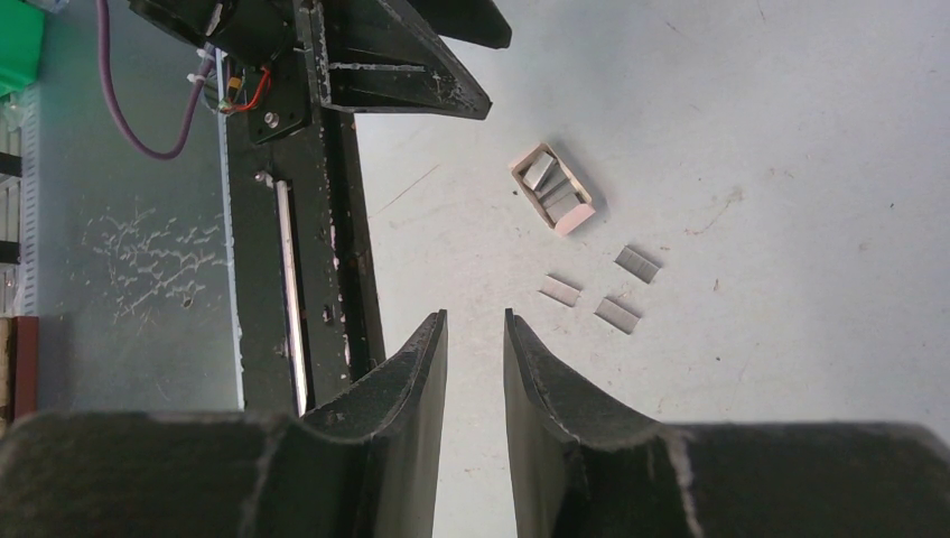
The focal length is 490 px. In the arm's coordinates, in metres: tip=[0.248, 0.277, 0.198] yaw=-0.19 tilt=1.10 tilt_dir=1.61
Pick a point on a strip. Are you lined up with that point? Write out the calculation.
Strip: at (612, 313)
Spot straight below the gripper: (588, 336)
Offset right in the image ≈ 0.016 m
Offset up in the image ≈ 0.014 m
Image right, in the arm's axes = (cos(yaw), sin(yaw)) = (cos(-0.19), sin(-0.19)) = (0.982, -0.189)
Image up, in the arm's axes = (-sin(yaw), cos(yaw)) = (0.189, 0.982)
Move = offset right * image right + offset up * image up = 0.016 * (0.982, -0.189) + 0.014 * (0.189, 0.982) = (0.018, 0.011) m
New position = tip + move = (0.248, 0.277) + (0.018, 0.011) = (0.266, 0.288) m
Length of the move = sqrt(0.018^2 + 0.011^2) = 0.021 m
Lined up (within 0.02 m)? 0.021 >= 0.02, so no
